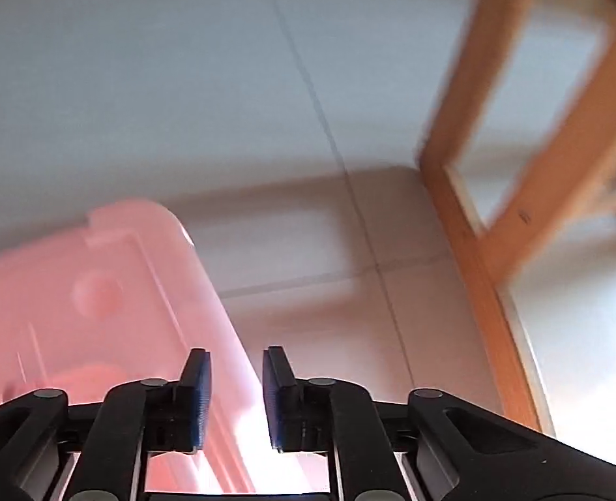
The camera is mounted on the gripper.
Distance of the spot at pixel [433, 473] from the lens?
~7.2 centimeters
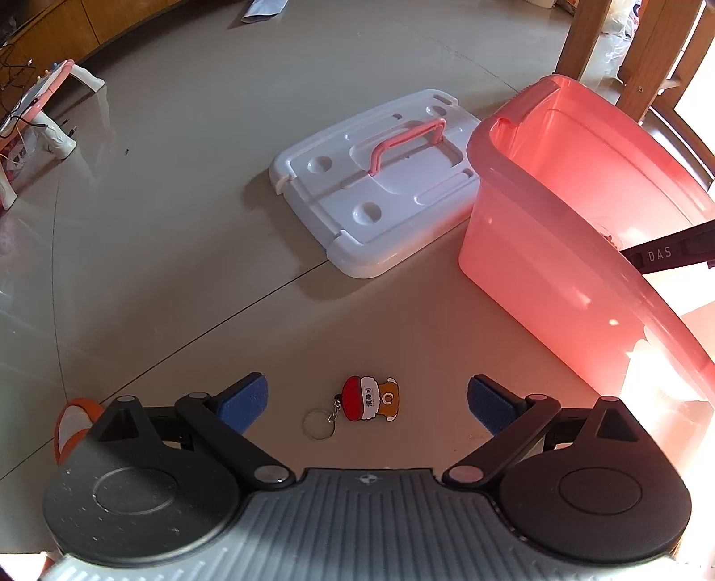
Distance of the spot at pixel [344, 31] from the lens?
~52.5 centimeters
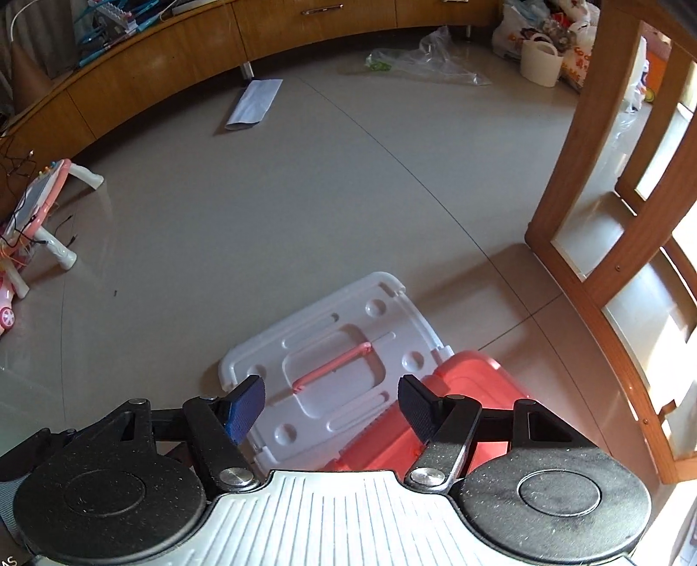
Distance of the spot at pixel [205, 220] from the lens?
~57.8 centimeters
